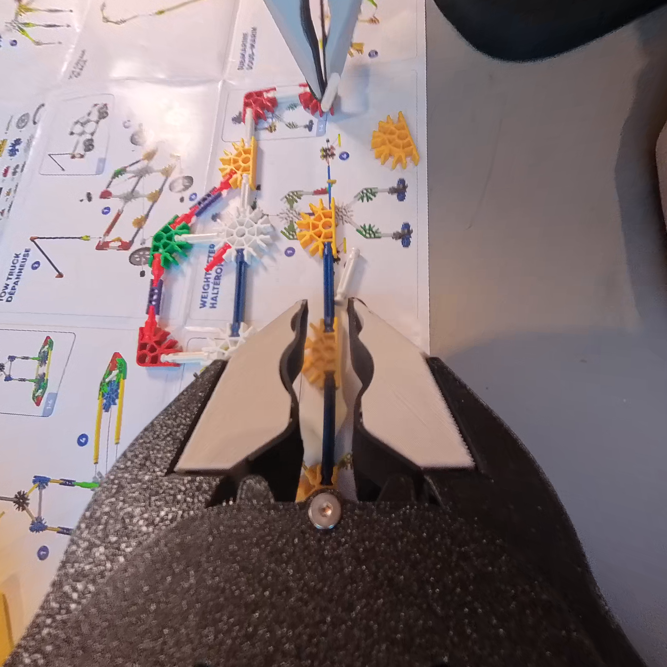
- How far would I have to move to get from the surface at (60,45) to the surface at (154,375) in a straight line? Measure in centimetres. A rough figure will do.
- 30 centimetres
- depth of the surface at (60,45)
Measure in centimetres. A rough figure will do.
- 24 centimetres
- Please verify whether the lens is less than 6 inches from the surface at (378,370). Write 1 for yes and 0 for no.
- 1
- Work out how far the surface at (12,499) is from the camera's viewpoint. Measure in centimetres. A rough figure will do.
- 16 centimetres
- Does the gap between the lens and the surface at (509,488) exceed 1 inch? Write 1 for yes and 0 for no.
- 1
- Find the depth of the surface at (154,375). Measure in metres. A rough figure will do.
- 0.16 metres
